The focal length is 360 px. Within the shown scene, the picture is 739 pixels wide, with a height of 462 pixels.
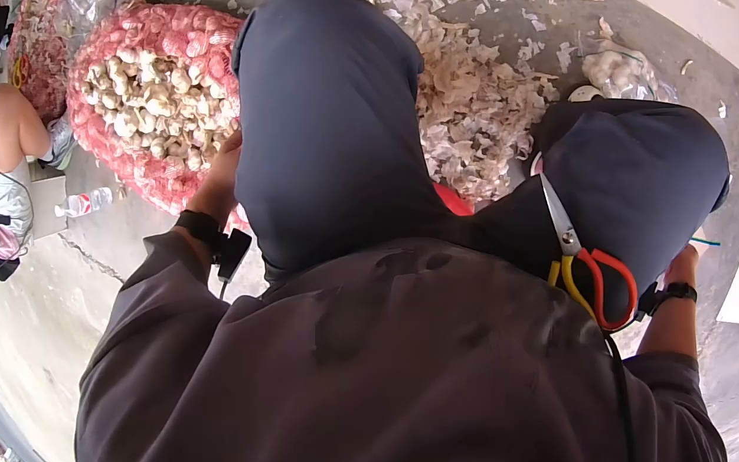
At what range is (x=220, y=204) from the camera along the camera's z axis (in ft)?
1.461

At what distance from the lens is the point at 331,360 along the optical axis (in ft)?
0.613

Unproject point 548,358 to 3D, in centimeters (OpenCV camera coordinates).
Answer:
(11.2, 8.7, 20.7)

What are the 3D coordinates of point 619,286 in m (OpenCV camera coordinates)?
(0.258, 0.067, 0.314)

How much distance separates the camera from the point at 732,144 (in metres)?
0.640

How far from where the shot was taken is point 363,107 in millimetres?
327

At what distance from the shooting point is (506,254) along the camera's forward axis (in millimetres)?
400

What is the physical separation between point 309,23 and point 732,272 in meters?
1.390

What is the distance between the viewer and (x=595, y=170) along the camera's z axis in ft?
1.088

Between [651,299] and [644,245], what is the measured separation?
226 mm

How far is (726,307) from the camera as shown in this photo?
79.6 centimetres

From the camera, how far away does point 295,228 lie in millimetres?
364

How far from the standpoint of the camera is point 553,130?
2.095 feet

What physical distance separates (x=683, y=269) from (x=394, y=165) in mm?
521

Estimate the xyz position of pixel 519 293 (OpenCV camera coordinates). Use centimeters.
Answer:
(11.0, 4.9, 25.4)
